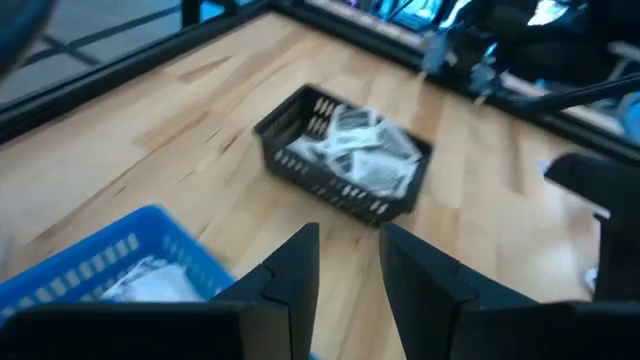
Measured sideways from the fingers, the position of the black tray @ (301, 116) is 3.5 centimeters left.
The black tray @ (301, 116) appears at a camera distance of 37.7 centimeters.
